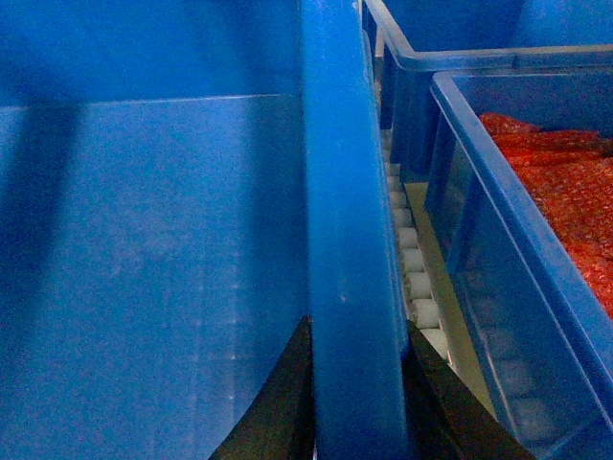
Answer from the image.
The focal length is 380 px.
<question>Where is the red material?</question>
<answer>It is inside the blue bin on the right.</answer>
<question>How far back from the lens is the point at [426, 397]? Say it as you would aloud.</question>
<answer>Eight centimetres.</answer>
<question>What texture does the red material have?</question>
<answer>Crinkled and net-like</answer>
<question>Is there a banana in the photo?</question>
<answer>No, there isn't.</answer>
